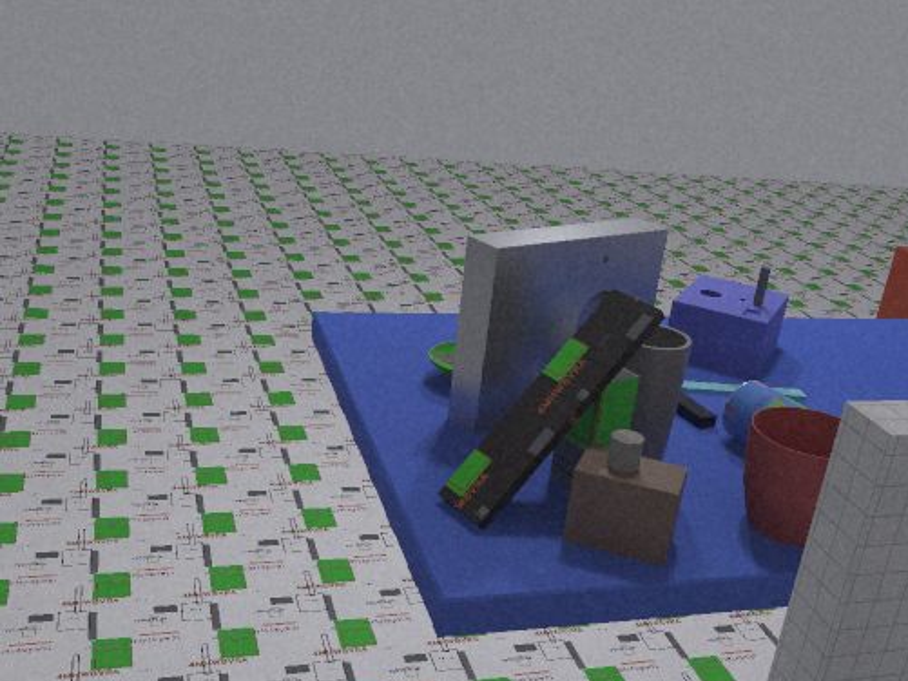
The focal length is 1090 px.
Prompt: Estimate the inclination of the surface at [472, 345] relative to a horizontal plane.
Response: 90°.

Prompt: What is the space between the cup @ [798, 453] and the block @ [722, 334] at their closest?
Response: 0.263 m.

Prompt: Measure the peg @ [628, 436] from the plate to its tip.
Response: 0.021 m.

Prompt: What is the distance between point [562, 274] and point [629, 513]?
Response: 0.244 m.

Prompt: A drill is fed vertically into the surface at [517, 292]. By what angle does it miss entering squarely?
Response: 90°.

